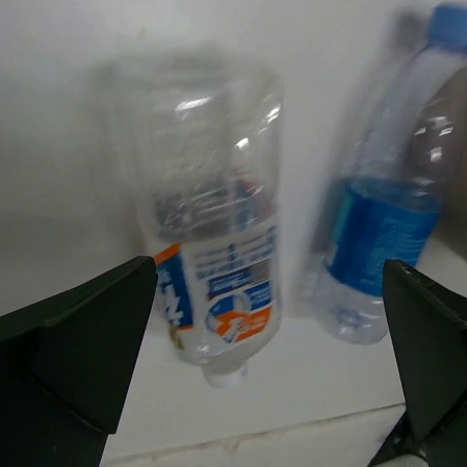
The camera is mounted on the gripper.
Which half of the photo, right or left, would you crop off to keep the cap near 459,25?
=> left
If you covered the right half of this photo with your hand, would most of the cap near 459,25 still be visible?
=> no
